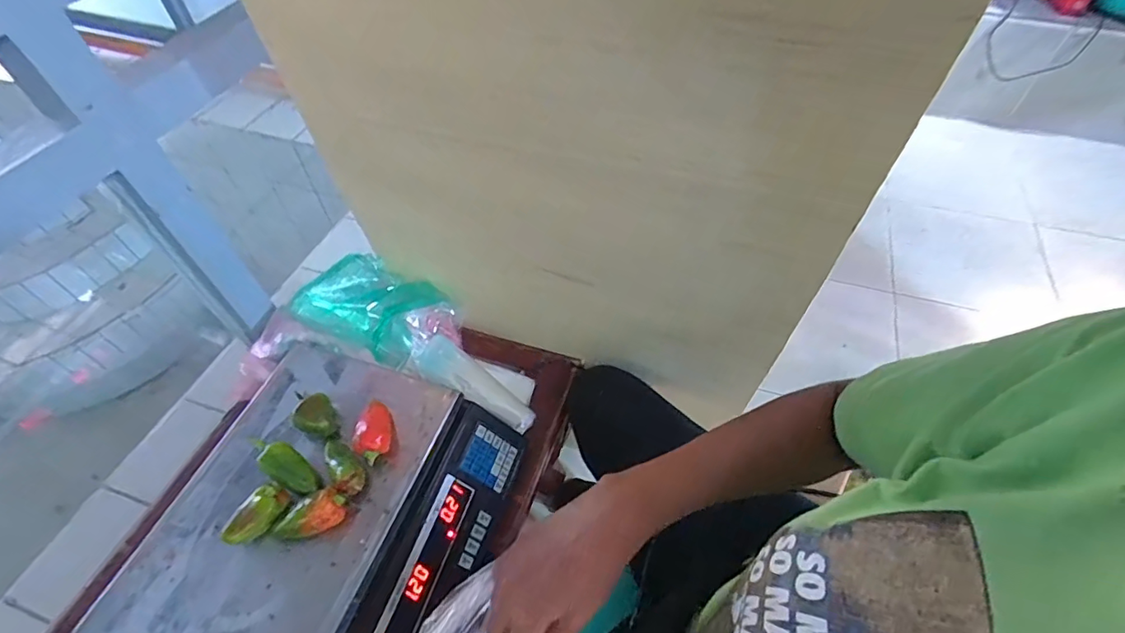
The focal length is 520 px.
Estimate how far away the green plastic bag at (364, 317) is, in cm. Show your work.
Edges: (319, 275), (460, 345)
Real size ≈ 21.9 cm
Apparent size = √((460 - 319)² + (345 - 275)²) = 157 px
Depth = focal length × real size / apparent size = 520 × 21.9 / 157 = 72.5 cm
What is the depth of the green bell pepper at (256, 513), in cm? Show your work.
Edges: (283, 488), (228, 544)
Real size ≈ 7.6 cm
Apparent size = √((283 - 228)² + (544 - 488)²) = 78 px
Depth = focal length × real size / apparent size = 520 × 7.6 / 78 = 50.7 cm
